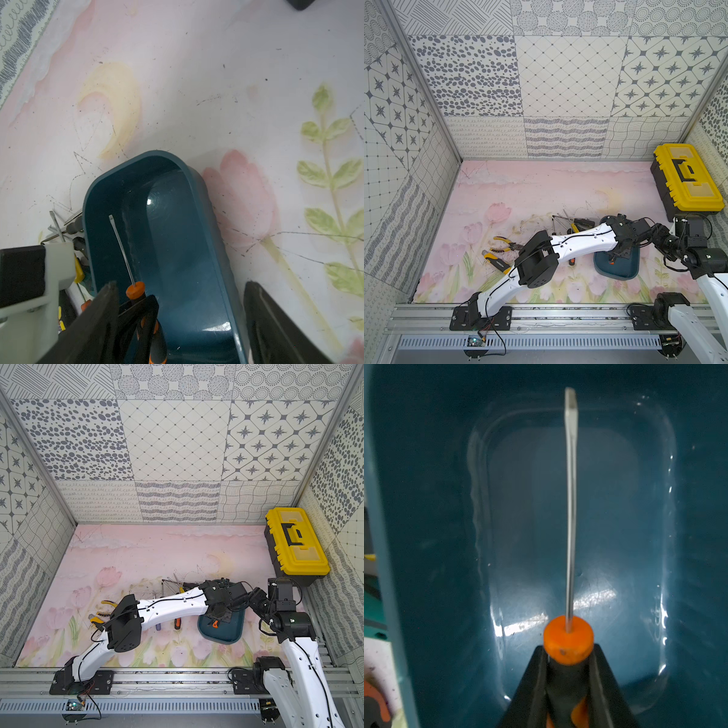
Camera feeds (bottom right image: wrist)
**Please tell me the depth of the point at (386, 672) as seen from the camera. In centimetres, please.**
Somewhere near 16.7 cm.

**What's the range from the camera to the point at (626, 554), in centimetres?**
The camera is 13.8 cm from the point at (626, 554).

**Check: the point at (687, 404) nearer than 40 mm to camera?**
no

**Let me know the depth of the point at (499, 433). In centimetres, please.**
12.5 cm.

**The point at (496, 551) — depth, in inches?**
About 5.4 in from the camera.

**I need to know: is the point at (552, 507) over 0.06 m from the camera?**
yes

